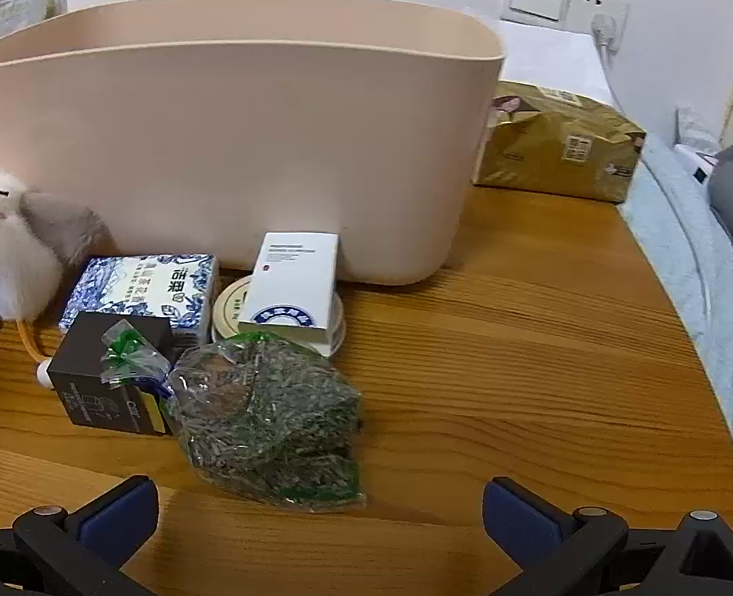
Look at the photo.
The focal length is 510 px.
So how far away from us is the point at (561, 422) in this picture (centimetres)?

19.8 centimetres

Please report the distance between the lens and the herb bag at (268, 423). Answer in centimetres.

14.6 centimetres

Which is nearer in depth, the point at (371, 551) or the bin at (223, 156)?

the point at (371, 551)

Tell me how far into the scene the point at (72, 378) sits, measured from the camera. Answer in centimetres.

15.3 centimetres

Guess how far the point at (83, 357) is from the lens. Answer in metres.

0.156 metres

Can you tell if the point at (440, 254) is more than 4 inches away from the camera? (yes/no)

yes

